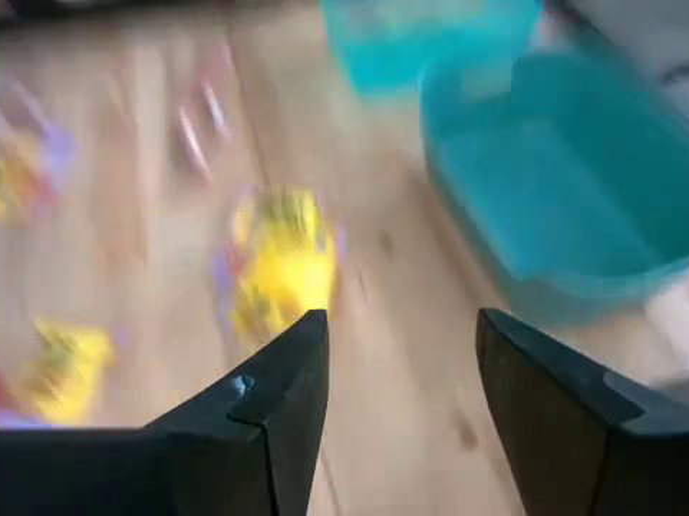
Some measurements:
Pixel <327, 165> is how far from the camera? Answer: 384 mm
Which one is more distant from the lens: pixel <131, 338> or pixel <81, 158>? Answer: pixel <81, 158>
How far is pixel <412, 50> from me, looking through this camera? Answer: 397 mm
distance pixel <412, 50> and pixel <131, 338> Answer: 315 mm
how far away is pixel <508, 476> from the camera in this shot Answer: 249 mm
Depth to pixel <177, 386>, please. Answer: 288 mm
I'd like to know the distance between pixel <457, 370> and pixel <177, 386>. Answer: 171 mm
